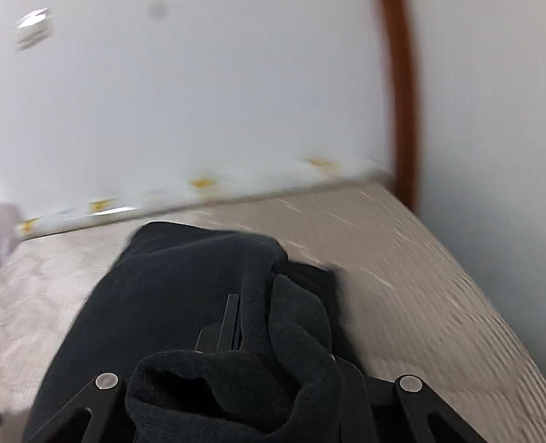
Give the depth of the point at 375,317 relative to the camera. Roughly is fine.
278 mm

Check if the point at 420,359 is closer to camera than the point at 413,322.
yep

Which is the closer of the two, the point at 243,403 or the point at 203,73?
the point at 243,403

Give me the direct distance from the point at 203,73 to the point at 465,266. Roughly is fine.
646 mm

How far away from the viewer does the point at 97,60 sit? Roughly is fine.
456 mm

Please estimate how far the point at 243,403 lies from the point at 97,60. Roughly is fine.
663 mm

Quick one: depth of the point at 465,266? Roughly is fine.
470 mm

